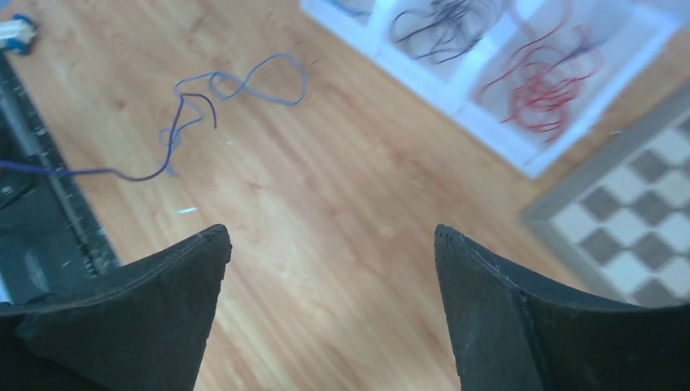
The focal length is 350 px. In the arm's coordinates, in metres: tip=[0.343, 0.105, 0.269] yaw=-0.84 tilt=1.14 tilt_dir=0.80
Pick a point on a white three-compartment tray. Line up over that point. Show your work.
White three-compartment tray: pixel (460, 75)
Going straight down, the gripper lands at: (373, 267)
Offset right in the image ≈ 0.101 m
Offset up in the image ≈ 0.191 m
Image right, in the arm's axes = (cos(yaw), sin(yaw)) = (cos(-0.84), sin(-0.84)) = (0.667, -0.745)
Image up, in the arm's axes = (-sin(yaw), cos(yaw)) = (0.745, 0.667)
Move = offset right × image right + offset up × image up = 0.101 × (0.667, -0.745) + 0.191 × (0.745, 0.667) = (0.210, 0.052) m
New position = tip + move = (0.343, 0.105) + (0.210, 0.052) = (0.553, 0.157) m
Length of the move = √(0.210² + 0.052²) = 0.216 m
Lined up already (within 0.02 m)? 0.216 ≥ 0.02, so no
